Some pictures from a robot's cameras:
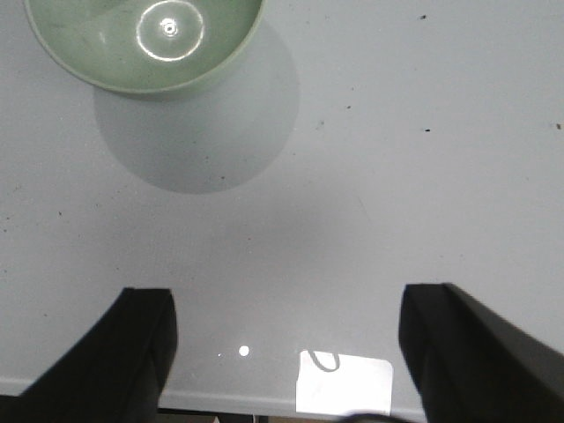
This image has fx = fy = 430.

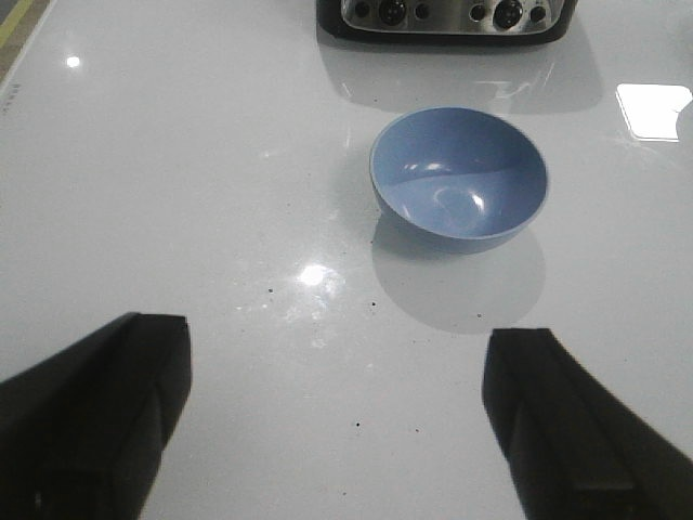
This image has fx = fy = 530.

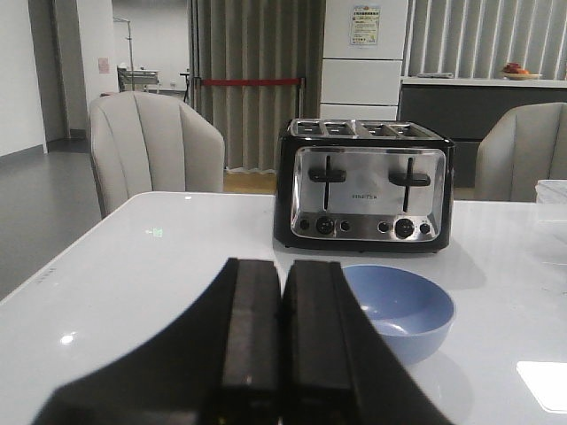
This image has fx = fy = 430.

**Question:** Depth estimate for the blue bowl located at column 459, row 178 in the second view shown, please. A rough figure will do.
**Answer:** ~46 centimetres

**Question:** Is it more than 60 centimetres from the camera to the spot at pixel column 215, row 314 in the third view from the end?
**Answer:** no

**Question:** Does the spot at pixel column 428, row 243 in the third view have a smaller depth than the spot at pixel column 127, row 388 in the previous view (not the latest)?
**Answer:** no

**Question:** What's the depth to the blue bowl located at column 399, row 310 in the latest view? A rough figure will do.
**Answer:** ~48 centimetres

